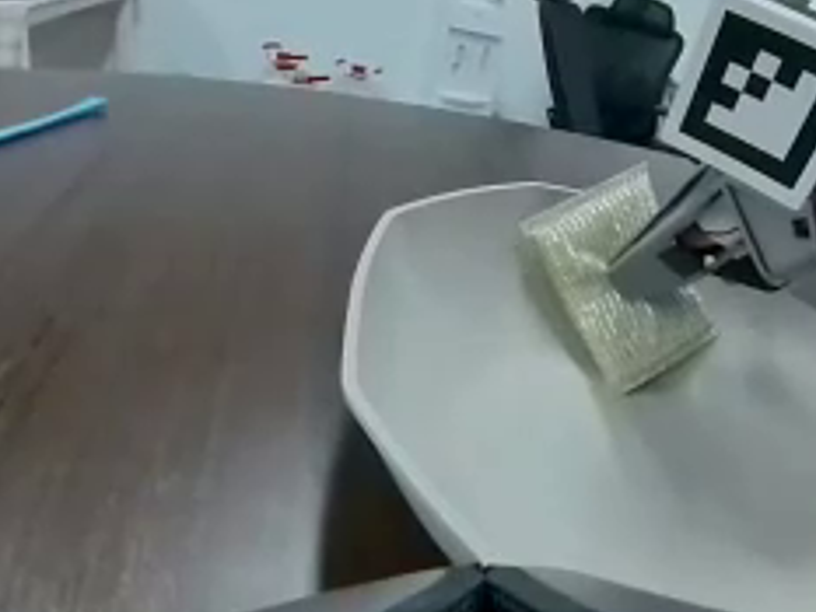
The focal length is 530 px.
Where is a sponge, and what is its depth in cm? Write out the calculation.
Location: (569, 246)
Edge pixels: (576, 198), (659, 375)
Span in the image = √((659 - 576)² + (375 - 198)²) = 195 px
Real span ≈ 12.4 cm
Distance from the camera = focal length · real span / span in the image = 530 · 12.4 / 195 = 33.7 cm
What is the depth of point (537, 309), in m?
0.329
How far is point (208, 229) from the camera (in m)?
0.379
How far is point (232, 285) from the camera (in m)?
0.334
